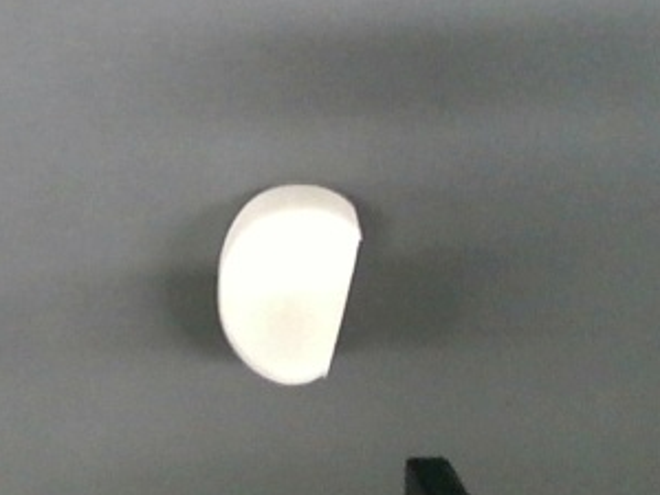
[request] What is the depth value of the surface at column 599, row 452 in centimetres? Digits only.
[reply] 36.0
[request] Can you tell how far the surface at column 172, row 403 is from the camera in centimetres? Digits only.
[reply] 33.1
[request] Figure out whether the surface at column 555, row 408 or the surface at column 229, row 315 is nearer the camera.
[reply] surface at column 229, row 315
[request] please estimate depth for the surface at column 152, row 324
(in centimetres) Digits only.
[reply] 31.8
